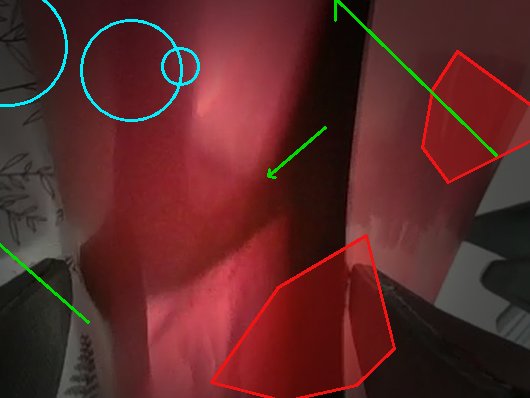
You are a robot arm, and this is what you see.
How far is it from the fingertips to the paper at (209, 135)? Approximately 36 millimeters.
